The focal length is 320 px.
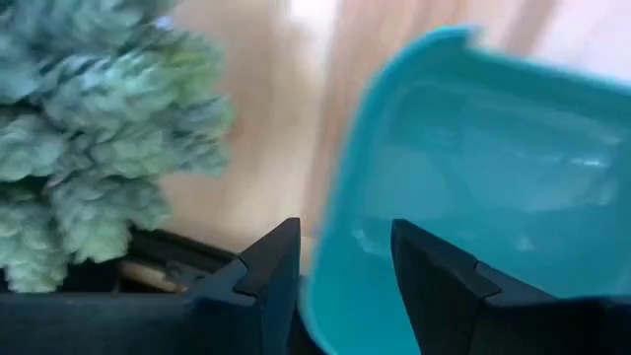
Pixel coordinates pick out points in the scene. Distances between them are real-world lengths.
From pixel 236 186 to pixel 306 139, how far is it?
60 millimetres

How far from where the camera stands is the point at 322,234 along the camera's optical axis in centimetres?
21.5

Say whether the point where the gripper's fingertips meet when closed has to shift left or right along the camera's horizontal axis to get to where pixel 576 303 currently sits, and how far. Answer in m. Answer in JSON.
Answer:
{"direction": "right", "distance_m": 0.022}

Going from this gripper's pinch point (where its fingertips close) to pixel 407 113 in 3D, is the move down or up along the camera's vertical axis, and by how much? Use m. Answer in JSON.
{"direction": "up", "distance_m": 0.057}

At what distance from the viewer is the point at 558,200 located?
0.611 feet

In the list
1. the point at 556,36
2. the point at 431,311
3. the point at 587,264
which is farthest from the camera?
the point at 587,264

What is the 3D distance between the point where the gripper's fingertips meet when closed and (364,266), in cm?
11.9

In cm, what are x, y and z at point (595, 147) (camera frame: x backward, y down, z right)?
(-17.3, -1.8, 15.2)

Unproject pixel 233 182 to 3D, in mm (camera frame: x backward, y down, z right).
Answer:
(-215, 2, -57)

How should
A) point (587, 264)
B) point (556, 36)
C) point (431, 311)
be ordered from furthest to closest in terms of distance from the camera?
point (587, 264) → point (556, 36) → point (431, 311)

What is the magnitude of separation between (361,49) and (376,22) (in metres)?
0.015

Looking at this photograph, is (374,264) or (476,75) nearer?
(476,75)

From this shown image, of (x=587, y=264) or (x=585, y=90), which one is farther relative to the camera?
(x=587, y=264)

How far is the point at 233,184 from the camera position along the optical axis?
21.6cm

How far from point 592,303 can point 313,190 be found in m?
0.176

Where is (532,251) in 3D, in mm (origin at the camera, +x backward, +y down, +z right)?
(-199, 45, 135)

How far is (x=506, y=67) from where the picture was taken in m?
0.162

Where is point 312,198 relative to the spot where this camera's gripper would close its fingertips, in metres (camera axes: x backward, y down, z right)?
(-0.102, -0.007, -0.014)

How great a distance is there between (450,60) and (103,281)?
258 millimetres

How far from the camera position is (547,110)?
0.170m

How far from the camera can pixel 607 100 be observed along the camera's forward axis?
0.528ft

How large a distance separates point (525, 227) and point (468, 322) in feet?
0.544

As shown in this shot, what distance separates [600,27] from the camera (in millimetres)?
153

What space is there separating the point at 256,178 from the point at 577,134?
0.188m

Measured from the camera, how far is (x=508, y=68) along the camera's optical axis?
0.532 feet

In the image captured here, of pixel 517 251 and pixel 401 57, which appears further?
pixel 517 251

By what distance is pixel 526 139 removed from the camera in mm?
177
